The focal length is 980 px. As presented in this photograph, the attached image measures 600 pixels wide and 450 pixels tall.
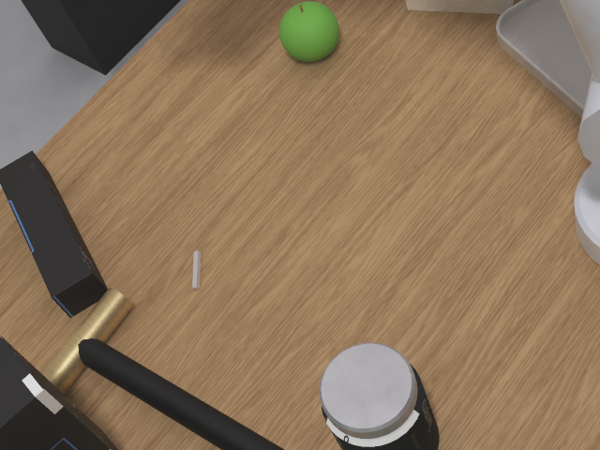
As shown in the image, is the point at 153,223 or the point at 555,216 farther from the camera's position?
the point at 153,223

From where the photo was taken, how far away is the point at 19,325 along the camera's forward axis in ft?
2.953

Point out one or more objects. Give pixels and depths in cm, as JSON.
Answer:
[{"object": "jar", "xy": [376, 401], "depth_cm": 65.5}, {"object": "box", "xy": [52, 235], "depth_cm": 89.9}, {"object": "hammer", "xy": [142, 379], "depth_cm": 80.3}]

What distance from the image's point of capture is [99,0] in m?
2.254

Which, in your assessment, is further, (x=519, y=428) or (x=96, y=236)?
(x=96, y=236)

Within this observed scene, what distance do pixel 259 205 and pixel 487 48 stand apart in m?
0.269

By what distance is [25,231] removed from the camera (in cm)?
91.0

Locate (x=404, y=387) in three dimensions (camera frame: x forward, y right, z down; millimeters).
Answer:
(655, 70, 109)

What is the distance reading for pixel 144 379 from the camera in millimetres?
803

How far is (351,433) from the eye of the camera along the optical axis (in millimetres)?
654

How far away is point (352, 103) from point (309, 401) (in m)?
0.310

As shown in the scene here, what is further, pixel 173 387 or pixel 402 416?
pixel 173 387

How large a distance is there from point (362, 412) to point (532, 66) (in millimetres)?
403

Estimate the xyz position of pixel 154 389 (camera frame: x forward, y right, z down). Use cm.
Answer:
(79.5, -11.8, 13.3)

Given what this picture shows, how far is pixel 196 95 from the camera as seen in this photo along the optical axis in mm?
1009

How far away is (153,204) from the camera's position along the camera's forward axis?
3.086ft

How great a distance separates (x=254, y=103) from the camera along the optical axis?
98.1 centimetres

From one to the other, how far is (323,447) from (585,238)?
26.2cm
